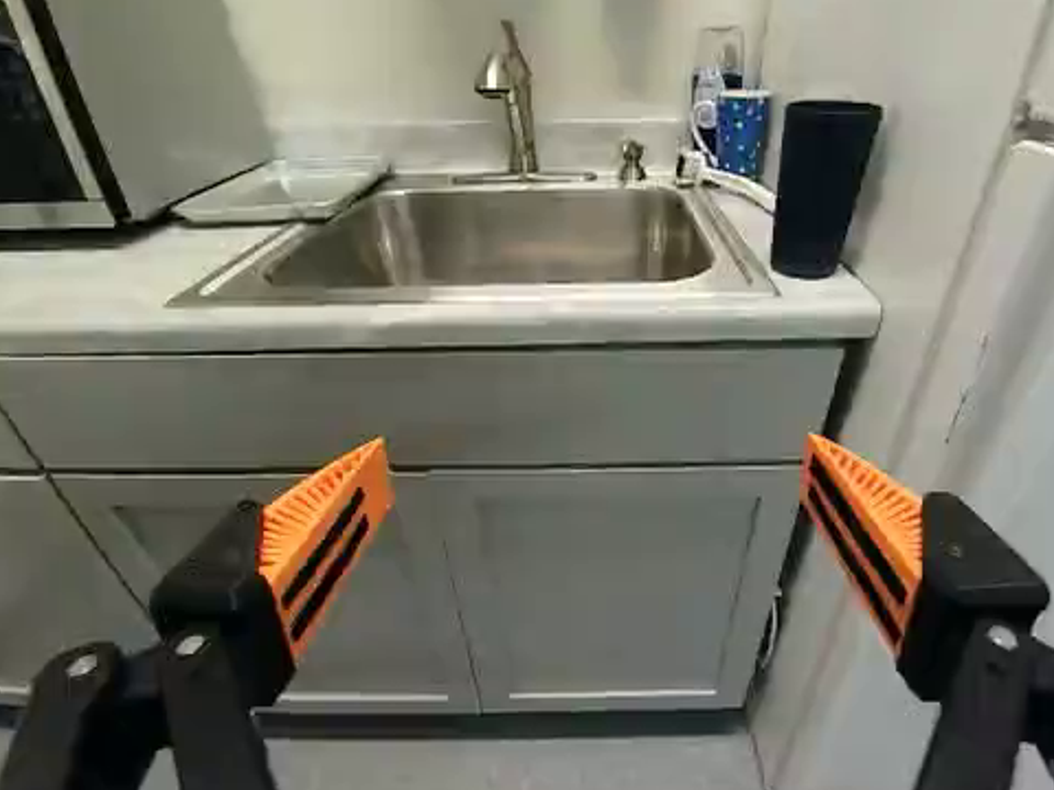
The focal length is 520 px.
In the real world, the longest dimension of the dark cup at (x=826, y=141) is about 0.170 m.
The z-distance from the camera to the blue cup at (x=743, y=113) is 0.803 m.
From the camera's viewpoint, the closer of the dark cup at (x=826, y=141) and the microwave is the dark cup.
